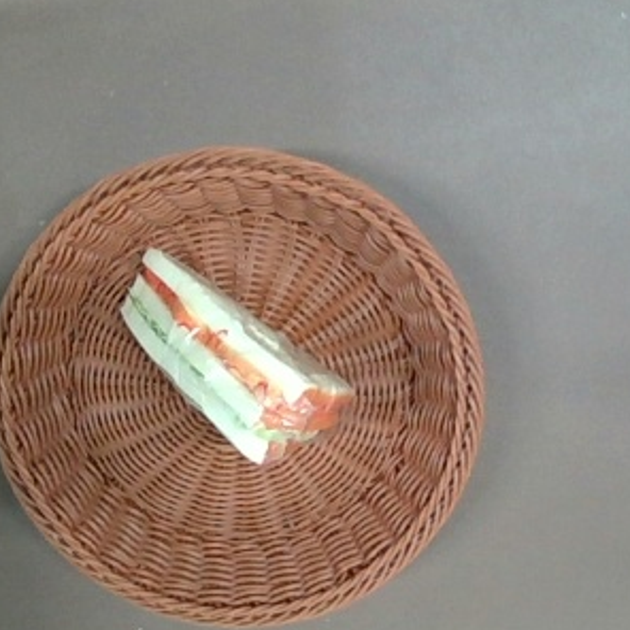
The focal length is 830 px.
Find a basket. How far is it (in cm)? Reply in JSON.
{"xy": [124, 477], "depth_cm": 53.3}
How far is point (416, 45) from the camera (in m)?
0.489
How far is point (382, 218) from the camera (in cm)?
47.2
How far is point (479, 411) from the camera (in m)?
0.491
